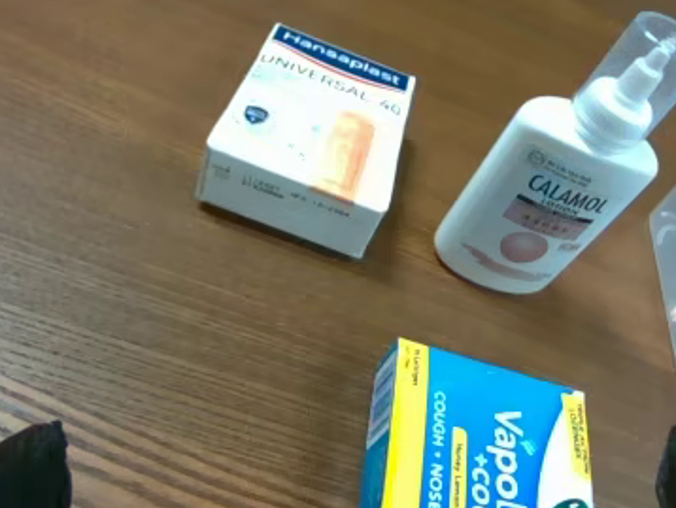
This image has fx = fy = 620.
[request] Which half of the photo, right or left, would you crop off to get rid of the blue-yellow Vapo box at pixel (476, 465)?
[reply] right
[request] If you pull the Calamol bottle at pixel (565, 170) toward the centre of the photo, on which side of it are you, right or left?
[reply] left
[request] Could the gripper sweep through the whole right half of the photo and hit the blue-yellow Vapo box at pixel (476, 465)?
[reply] yes
